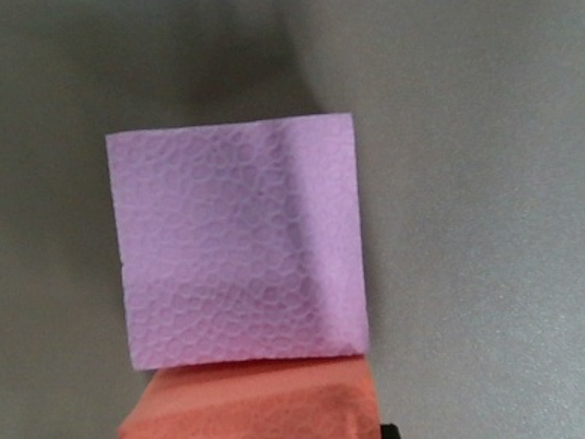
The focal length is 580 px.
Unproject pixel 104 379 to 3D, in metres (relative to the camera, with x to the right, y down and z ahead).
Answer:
(-0.070, 0.060, 0.216)

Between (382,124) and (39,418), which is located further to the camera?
(39,418)

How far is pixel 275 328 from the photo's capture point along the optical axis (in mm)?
144

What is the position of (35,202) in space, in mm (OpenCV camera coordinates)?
(-94, -6, 216)

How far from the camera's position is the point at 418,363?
0.20 m

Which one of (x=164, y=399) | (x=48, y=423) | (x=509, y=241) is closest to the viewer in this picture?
(x=164, y=399)

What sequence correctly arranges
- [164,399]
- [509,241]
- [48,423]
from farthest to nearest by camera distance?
[48,423] > [509,241] > [164,399]

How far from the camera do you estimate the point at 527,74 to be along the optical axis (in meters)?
0.19

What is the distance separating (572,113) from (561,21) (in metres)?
0.03

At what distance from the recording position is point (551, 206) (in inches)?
7.66

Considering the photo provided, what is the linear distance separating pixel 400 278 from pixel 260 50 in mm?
93

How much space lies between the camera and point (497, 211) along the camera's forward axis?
0.646 ft

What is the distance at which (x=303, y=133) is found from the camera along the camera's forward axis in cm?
14.2

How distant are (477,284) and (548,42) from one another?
84mm

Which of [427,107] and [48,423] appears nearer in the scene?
[427,107]

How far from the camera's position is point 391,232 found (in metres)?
0.20

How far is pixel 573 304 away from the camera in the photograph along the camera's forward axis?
0.640ft

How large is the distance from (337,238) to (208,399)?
49 millimetres

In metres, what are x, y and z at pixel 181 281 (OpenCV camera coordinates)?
(-0.028, 0.016, 0.146)

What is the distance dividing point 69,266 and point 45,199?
26mm

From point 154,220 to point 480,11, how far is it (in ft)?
0.42

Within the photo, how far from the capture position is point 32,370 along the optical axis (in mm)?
220
